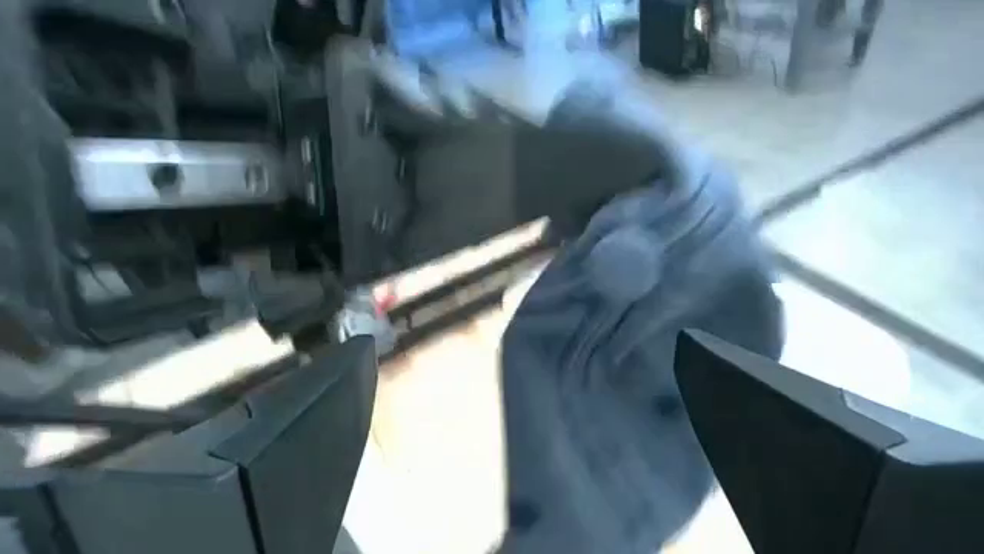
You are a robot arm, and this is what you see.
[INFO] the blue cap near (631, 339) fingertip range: 4.1 cm
